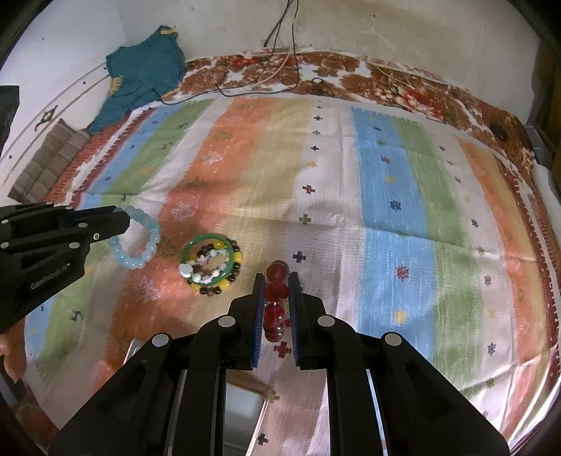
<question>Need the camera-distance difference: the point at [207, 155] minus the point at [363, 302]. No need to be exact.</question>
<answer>approximately 15cm</answer>
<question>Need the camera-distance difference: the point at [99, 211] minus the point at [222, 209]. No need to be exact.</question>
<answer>approximately -19cm</answer>
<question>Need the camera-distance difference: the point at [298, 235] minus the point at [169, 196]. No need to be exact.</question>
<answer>approximately -5cm</answer>
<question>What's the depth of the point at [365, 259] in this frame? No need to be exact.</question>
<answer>approximately 26cm</answer>
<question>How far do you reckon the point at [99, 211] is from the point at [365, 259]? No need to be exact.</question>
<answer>approximately 29cm</answer>
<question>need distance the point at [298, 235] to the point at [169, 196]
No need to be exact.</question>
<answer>approximately 23cm</answer>
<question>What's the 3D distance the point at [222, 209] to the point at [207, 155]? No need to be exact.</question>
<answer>approximately 15cm</answer>
